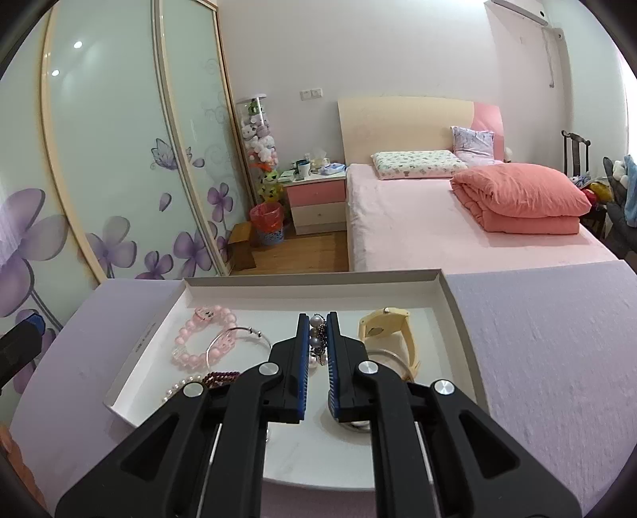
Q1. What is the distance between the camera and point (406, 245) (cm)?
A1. 89.1 cm.

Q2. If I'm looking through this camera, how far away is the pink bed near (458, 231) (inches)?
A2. 36.1 in.

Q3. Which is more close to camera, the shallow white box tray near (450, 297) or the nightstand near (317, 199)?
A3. The shallow white box tray.

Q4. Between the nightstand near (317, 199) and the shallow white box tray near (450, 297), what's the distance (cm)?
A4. 167.0 cm.

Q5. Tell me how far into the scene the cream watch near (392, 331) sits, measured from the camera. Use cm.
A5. 21.5 cm.

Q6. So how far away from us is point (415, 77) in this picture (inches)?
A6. 57.9 in.

